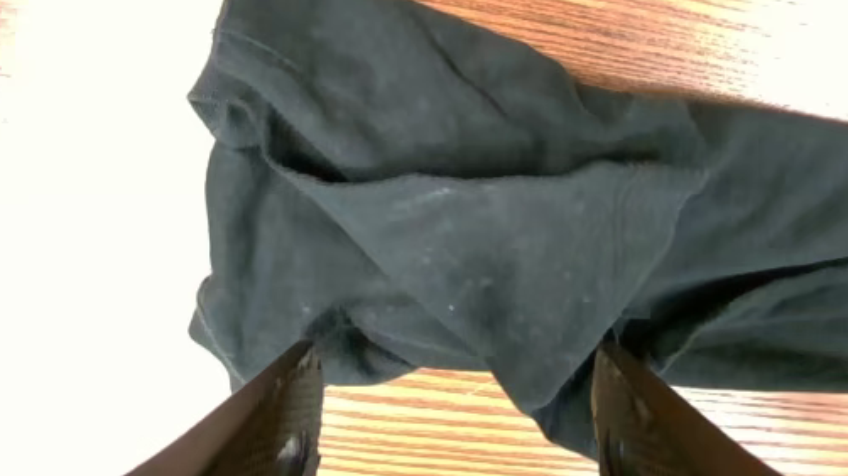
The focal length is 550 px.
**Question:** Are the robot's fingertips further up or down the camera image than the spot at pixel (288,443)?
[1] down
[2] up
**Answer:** [2] up

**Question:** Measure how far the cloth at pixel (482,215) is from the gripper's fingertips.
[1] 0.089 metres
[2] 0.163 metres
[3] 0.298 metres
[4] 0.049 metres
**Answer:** [1] 0.089 metres

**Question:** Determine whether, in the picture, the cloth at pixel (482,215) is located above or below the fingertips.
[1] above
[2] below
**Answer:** [1] above

